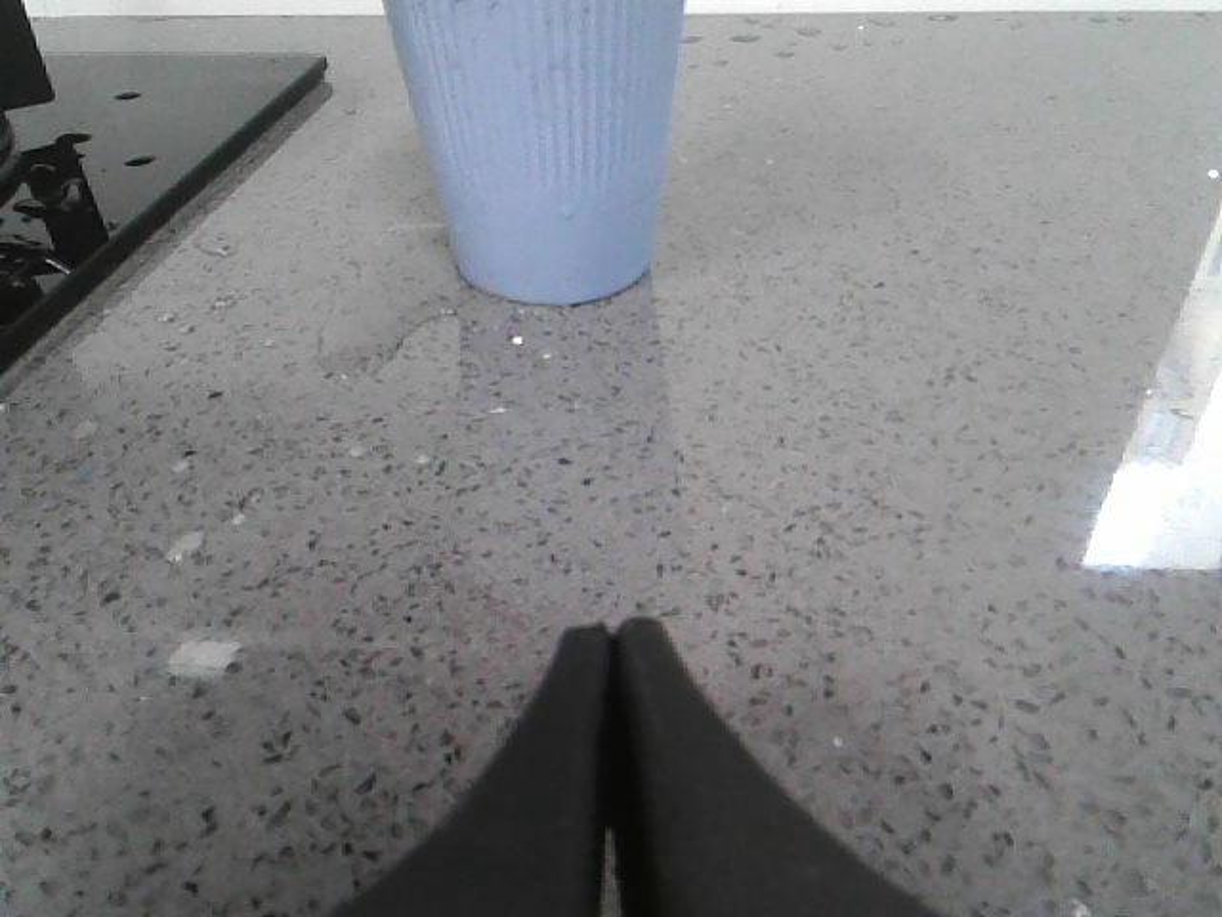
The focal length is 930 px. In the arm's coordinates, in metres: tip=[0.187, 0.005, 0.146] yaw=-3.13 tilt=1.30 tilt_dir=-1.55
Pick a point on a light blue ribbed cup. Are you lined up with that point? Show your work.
Light blue ribbed cup: pixel (543, 134)
Going straight down, the gripper lands at: (637, 835)
Error right in the picture: about -0.013 m
Error up in the picture: about 0.143 m
Picture right, in the arm's axes = (cos(yaw), sin(yaw)) = (cos(-3.13), sin(-3.13)) = (-1.000, -0.012)
Picture up, in the arm's axes = (-sin(yaw), cos(yaw)) = (0.012, -1.000)
Move = error right * picture right + error up * picture up = -0.013 * (-1.000, -0.012) + 0.143 * (0.012, -1.000) = (0.015, -0.143) m
New position = tip + move = (0.187, 0.005) + (0.015, -0.143) = (0.202, -0.138) m
Distance to move = sqrt(0.015^2 + (-0.143)^2) = 0.144 m
Lined up (within 0.02 m)? 0.144 >= 0.02, so no
